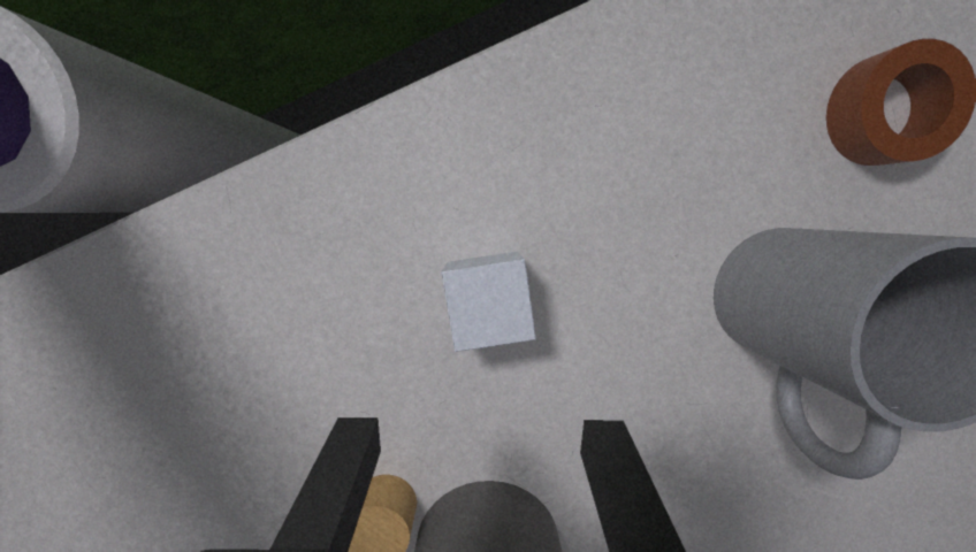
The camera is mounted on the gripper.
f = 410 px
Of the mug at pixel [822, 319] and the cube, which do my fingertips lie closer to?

The cube

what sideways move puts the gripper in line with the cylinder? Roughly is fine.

Left: 0.05 m

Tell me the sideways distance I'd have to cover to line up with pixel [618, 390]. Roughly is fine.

Right: 0.07 m

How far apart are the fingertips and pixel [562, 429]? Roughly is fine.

About 0.13 m

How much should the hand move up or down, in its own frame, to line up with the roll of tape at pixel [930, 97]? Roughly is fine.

Up: 0.09 m

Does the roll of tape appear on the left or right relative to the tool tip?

Right

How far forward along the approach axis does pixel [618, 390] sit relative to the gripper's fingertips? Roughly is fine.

About 0.10 m

